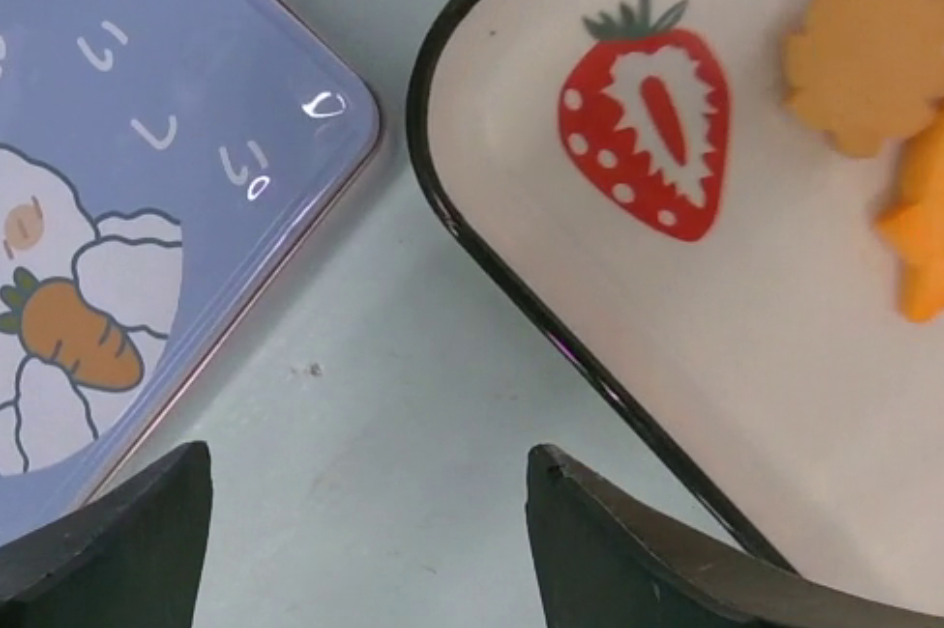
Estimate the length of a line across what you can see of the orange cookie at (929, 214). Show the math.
Actual size ~ 5.1 cm
Opposite edges: (929, 126), (929, 319)
Size in the image = 319 - 126 = 193 px
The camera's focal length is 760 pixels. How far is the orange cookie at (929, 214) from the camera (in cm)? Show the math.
Distance = focal length * actual size / size in the image = 760 * 5.1 / 193 = 20.1 cm
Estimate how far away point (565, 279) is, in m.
0.220
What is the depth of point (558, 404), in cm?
23.0
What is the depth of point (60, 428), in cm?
19.4
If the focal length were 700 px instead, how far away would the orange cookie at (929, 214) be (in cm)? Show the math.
Distance = focal length * actual size / size in the image = 700 * 5.1 / 193 = 18.5 cm
